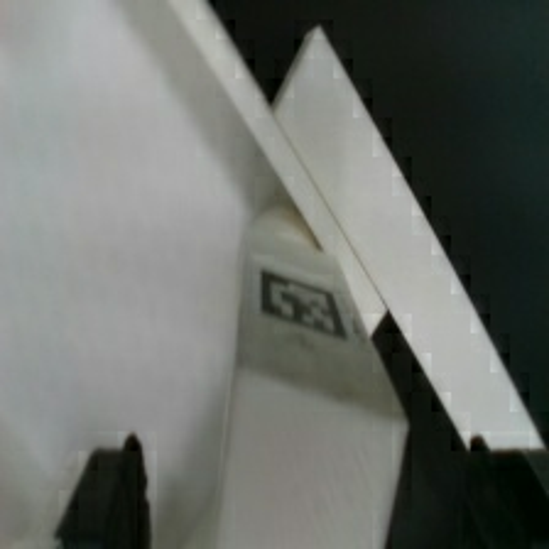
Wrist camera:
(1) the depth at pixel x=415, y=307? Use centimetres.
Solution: Approximately 13.4 cm.
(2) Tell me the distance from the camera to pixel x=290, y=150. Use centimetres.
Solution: Approximately 12.2 cm.
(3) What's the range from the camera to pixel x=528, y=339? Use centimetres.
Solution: Approximately 17.1 cm.
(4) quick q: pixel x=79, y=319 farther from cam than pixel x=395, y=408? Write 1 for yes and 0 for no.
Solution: 1
